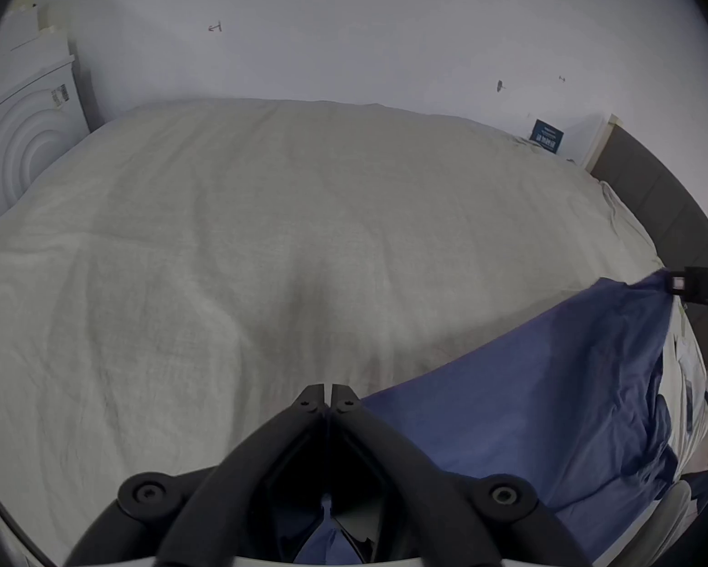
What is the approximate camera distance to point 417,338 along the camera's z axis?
0.238m

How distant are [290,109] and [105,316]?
63.3 cm

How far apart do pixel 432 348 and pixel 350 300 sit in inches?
3.57

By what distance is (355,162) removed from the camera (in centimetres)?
41.0

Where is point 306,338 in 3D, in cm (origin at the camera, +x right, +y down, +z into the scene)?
(-4.1, 4.9, 22.0)

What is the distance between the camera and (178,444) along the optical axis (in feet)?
0.478

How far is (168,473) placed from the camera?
129 millimetres

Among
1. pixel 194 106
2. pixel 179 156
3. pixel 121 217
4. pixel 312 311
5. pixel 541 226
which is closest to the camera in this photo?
pixel 312 311

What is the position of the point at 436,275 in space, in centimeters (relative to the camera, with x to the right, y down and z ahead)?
(9.3, -0.8, 28.5)

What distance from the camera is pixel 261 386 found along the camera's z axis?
0.189 m

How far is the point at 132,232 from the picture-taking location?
0.247m

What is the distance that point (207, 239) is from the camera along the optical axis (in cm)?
26.1

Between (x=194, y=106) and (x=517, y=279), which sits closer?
(x=517, y=279)

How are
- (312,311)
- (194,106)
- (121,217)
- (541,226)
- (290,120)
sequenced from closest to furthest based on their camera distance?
(312,311), (121,217), (541,226), (290,120), (194,106)

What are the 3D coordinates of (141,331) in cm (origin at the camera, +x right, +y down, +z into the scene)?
(-20.0, 4.9, 18.7)

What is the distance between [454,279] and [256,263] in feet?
0.723

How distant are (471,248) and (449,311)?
0.372ft

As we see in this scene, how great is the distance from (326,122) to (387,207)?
0.345 meters

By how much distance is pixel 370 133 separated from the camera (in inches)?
19.89

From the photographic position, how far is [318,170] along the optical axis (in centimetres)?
37.5

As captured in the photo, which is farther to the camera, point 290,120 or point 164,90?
point 164,90

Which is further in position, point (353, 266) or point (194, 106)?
point (194, 106)

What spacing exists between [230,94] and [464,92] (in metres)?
0.821
